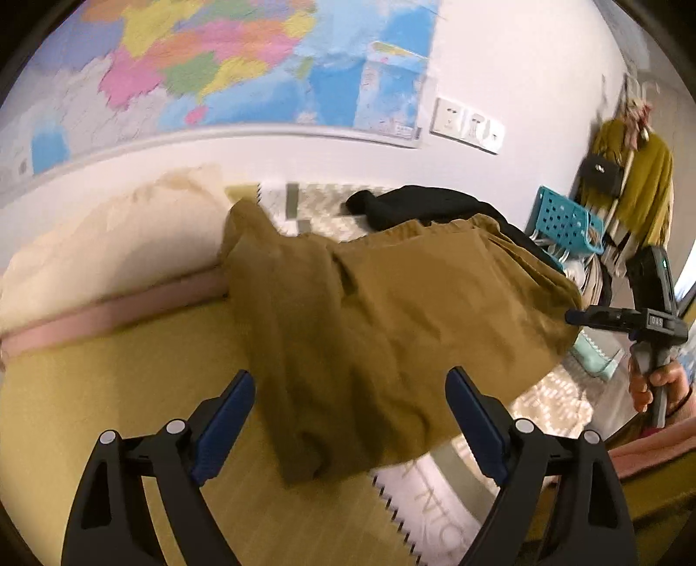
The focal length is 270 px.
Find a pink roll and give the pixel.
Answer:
(113, 316)

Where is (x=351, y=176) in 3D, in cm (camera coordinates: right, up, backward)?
(0.4, 23.6, -47.9)

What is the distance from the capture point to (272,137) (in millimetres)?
373

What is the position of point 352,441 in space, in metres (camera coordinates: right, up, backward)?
(0.002, -0.078, -0.133)

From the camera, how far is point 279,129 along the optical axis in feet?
1.206

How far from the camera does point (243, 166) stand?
38.5 centimetres

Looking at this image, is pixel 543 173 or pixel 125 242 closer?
pixel 125 242

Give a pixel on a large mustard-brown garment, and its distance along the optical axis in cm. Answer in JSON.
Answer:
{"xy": [392, 314], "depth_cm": 21.4}

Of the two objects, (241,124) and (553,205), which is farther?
(553,205)

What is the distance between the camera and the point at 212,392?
0.590ft

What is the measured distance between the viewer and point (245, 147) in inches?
14.38

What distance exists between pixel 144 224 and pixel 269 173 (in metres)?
0.266

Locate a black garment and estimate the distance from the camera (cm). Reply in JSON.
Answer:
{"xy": [426, 207], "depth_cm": 44.4}

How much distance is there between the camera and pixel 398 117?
1.401 feet

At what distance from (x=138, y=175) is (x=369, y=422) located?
476 mm

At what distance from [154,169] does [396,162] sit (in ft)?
1.501

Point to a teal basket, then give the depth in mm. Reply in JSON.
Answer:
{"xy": [566, 218], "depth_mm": 665}

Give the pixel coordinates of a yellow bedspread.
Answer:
(109,401)

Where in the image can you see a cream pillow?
(109, 244)

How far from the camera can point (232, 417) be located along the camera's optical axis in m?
0.084

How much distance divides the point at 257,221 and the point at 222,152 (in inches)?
9.28

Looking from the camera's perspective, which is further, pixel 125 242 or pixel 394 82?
pixel 394 82

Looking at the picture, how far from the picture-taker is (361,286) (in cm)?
22.4
